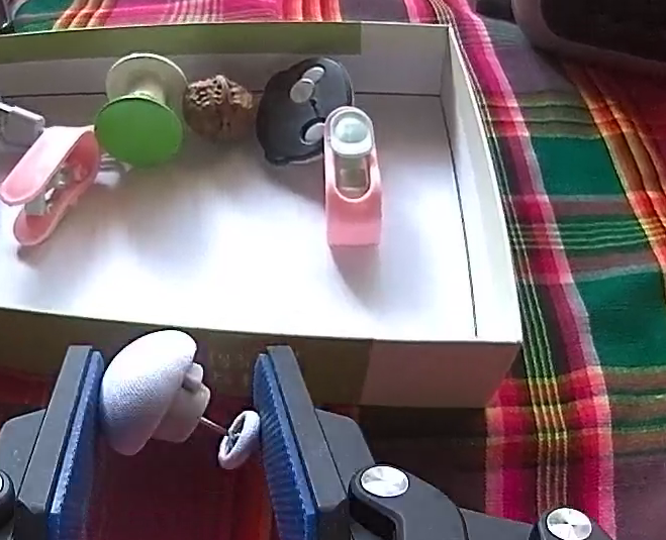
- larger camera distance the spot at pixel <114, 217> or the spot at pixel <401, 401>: The spot at pixel <114, 217>
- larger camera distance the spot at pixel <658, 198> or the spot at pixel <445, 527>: The spot at pixel <658, 198>
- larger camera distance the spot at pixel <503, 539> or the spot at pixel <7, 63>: The spot at pixel <7, 63>
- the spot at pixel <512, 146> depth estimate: 24.6 cm
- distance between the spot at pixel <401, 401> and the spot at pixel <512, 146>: 12.7 cm
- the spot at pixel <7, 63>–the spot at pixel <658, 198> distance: 28.9 cm
